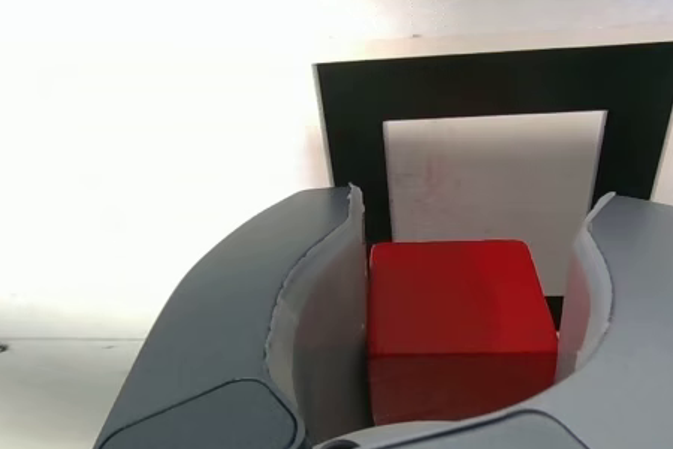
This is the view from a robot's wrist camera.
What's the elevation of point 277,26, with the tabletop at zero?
0.0 centimeters

